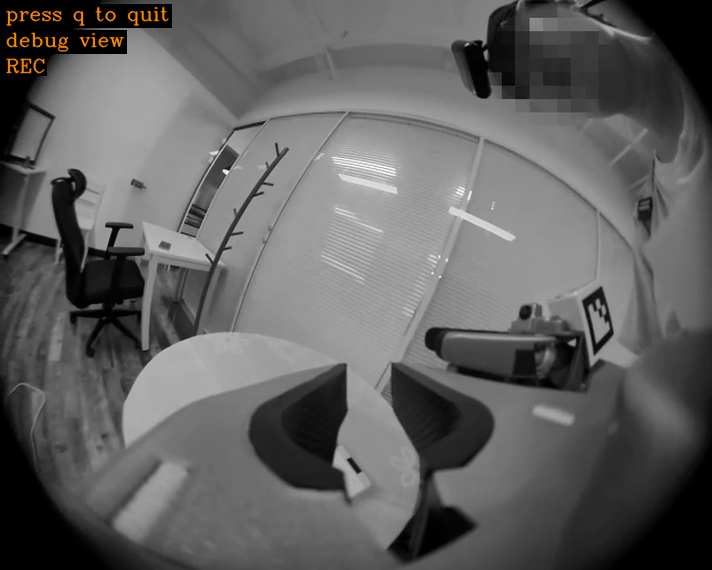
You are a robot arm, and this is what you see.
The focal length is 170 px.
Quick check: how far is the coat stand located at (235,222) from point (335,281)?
Approx. 76 cm

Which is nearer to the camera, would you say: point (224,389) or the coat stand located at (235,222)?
Point (224,389)

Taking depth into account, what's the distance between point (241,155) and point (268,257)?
Approx. 147 cm

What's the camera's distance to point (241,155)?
Approx. 138 cm

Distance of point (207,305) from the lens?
Approx. 113 cm

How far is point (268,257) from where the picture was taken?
Approx. 108 cm

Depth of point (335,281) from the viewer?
Approx. 95 cm

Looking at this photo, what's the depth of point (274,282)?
Approx. 105 cm

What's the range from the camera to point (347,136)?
Approx. 107 cm

